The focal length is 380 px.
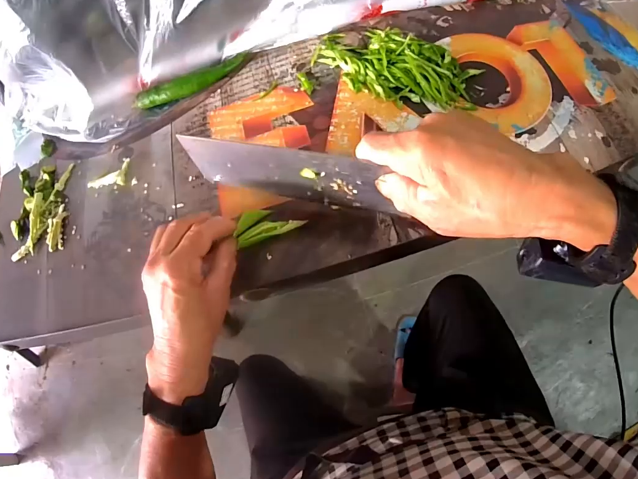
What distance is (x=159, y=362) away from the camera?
0.877ft

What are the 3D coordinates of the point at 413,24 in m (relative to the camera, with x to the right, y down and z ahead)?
(0.114, -0.247, 0.379)

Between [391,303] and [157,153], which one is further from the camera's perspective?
[391,303]

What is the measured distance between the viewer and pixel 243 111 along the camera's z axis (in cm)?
38.1

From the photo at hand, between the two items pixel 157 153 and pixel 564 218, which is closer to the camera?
pixel 564 218

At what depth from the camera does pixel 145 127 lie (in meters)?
0.398

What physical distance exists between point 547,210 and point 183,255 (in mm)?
237

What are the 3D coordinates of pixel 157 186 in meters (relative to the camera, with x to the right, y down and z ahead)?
(-0.169, -0.054, 0.369)

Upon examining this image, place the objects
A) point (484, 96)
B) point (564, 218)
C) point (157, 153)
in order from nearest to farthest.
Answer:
point (564, 218) → point (484, 96) → point (157, 153)

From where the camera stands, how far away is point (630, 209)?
15.4 cm

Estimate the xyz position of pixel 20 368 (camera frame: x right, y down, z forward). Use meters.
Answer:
(-1.230, 0.579, 1.151)

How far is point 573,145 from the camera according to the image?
0.989 ft

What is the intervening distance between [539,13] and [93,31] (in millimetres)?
574

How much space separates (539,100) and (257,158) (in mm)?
292

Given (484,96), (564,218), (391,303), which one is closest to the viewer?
(564,218)

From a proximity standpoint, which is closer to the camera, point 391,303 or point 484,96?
point 484,96

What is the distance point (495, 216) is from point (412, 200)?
5.5cm

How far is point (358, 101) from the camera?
1.174ft

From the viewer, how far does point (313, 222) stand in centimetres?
32.0

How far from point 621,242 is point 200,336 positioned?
0.934 ft

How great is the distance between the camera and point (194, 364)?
10.53 inches

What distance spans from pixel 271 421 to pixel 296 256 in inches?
11.90

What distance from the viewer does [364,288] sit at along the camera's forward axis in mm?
1024
